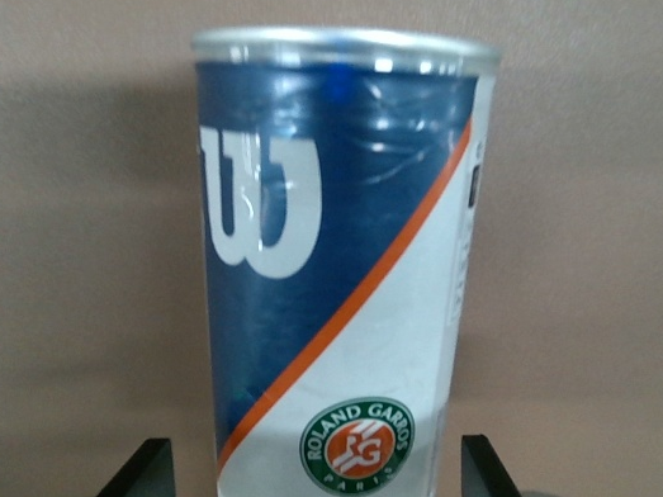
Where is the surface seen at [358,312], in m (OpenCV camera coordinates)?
(0.006, 0.014, 0.109)

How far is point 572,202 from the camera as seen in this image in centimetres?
17.0

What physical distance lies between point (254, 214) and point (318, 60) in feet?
0.113

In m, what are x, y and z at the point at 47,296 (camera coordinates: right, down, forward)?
(-0.106, 0.018, 0.185)

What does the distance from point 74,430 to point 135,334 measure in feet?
0.181

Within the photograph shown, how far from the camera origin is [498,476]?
0.394 ft

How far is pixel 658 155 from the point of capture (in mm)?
165

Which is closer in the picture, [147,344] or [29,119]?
[29,119]

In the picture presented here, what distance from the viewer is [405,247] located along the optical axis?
107 millimetres

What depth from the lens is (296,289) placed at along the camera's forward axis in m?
0.108

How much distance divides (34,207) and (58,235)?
12mm

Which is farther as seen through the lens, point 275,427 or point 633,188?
point 633,188

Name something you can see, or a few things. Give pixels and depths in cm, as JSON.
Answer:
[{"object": "can", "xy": [336, 278], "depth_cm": 10.7}]

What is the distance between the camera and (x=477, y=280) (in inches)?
7.10

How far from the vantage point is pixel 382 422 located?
0.119 meters

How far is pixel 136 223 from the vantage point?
0.176 metres

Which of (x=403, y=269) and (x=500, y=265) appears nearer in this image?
(x=403, y=269)

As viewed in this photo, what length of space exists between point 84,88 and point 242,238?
93 mm
